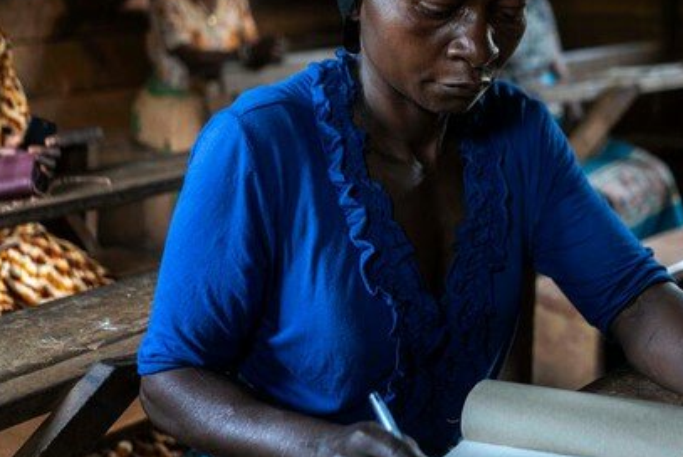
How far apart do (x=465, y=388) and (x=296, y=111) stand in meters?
0.46

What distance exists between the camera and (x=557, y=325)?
3.27m

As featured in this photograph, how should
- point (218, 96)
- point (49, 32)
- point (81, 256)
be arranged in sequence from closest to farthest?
point (81, 256) < point (218, 96) < point (49, 32)

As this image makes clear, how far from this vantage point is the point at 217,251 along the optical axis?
4.58 feet

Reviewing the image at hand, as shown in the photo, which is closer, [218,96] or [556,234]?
[556,234]

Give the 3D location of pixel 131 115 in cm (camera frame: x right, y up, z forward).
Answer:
(-111, 60, 591)

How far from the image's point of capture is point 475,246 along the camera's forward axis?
157 centimetres

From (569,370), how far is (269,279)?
2020mm

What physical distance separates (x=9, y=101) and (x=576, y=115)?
2.46 meters

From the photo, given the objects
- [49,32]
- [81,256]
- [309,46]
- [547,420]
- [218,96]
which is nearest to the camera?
[547,420]

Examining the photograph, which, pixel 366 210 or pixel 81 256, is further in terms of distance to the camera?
pixel 81 256

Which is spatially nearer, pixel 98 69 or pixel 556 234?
pixel 556 234

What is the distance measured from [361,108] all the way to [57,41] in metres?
4.65

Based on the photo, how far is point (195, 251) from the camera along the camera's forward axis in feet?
4.59

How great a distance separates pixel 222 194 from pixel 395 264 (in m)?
0.25

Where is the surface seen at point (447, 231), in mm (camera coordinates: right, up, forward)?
(154, -4, 1590)

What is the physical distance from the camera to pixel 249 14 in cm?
606

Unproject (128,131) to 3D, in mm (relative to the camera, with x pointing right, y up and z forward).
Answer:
(-1160, 530, 6090)

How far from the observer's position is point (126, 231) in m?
4.81

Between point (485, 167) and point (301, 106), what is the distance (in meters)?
0.30

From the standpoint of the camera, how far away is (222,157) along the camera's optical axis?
1426 mm

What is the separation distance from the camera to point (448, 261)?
62.1 inches

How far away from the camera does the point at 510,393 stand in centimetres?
134
